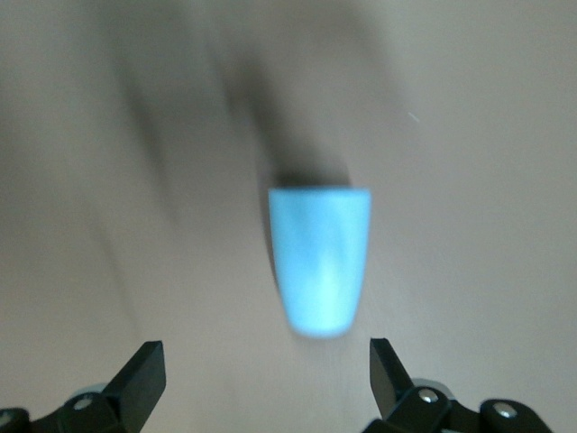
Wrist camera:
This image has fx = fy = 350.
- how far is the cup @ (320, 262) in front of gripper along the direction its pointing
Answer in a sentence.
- For the fingertips to be even with the cup @ (320, 262), the arm must advance 11.1 centimeters.
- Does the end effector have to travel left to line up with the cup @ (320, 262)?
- no
